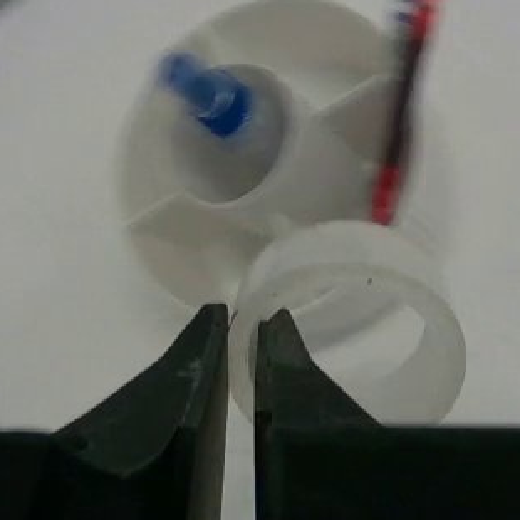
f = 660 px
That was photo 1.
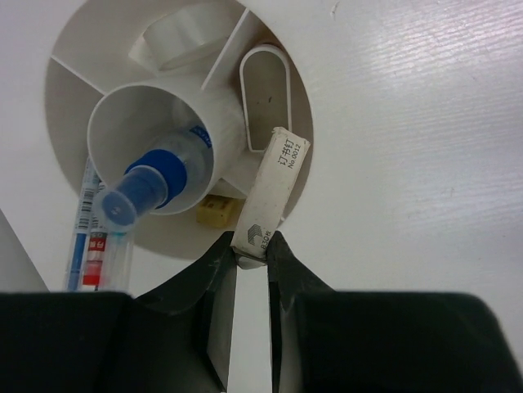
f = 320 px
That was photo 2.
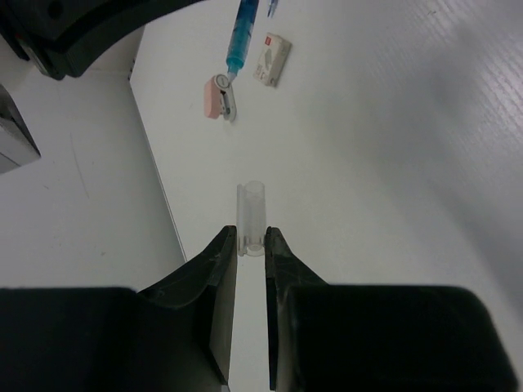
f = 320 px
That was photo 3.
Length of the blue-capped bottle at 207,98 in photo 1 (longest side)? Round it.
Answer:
Estimated 2 inches.
